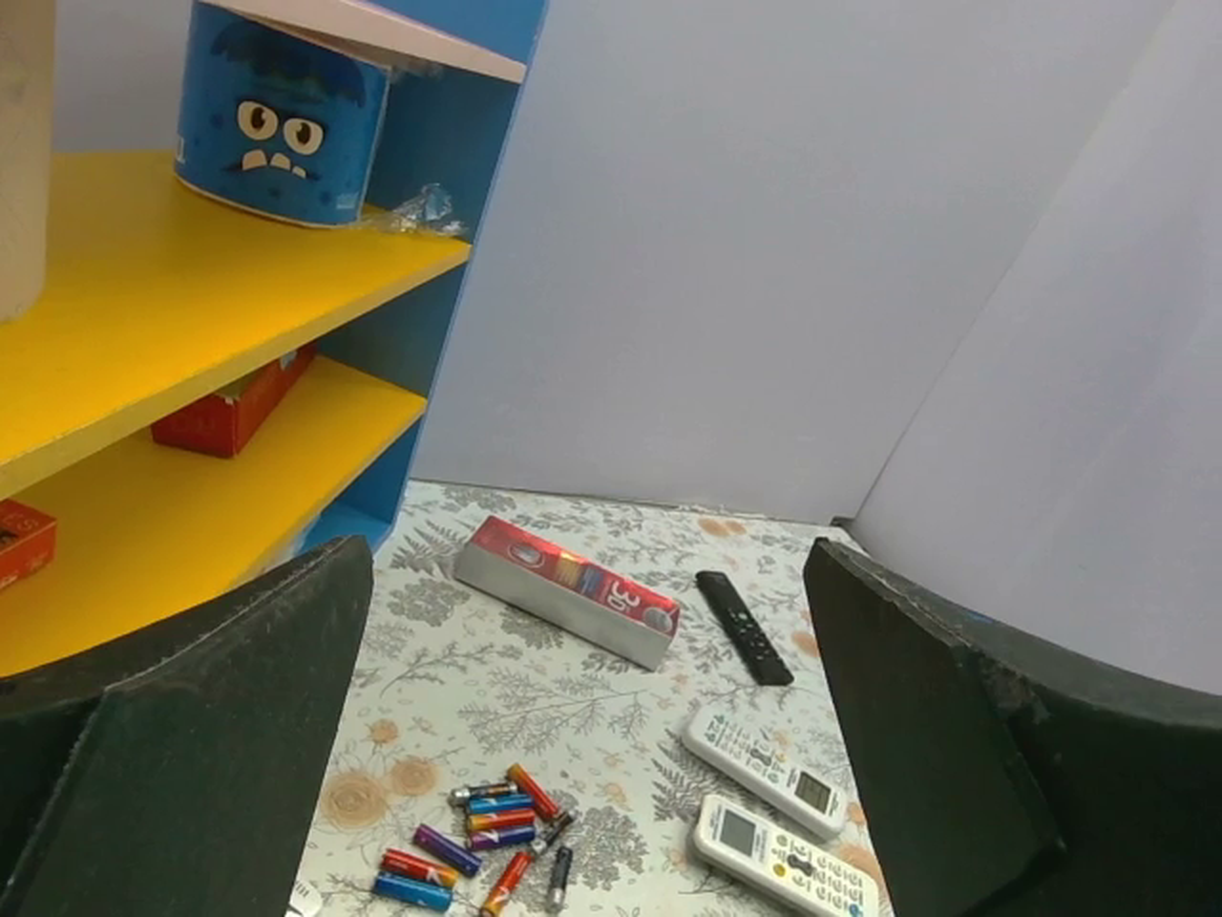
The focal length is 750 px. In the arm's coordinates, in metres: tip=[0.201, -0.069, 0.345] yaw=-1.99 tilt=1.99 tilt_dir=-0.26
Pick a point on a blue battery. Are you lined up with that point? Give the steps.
Blue battery: pixel (392, 887)
Spot straight below the gripper: below the image
Offset right in the image ≈ 0.005 m
Offset up in the image ≈ 0.142 m
Image right, in the arm's axes = (cos(yaw), sin(yaw)) = (cos(-1.99), sin(-1.99)) = (-0.407, -0.913)
Image up, in the arm's axes = (-sin(yaw), cos(yaw)) = (0.913, -0.407)
Move = offset right · image right + offset up · image up = 0.005 · (-0.407, -0.913) + 0.142 · (0.913, -0.407) = (0.128, -0.062) m
New position = tip + move = (0.201, -0.069) + (0.128, -0.062) = (0.329, -0.131) m
Distance to move = √(0.128² + (-0.062)²) = 0.142 m
Lined up (within 0.02 m)? 0.142 ≥ 0.02, so no
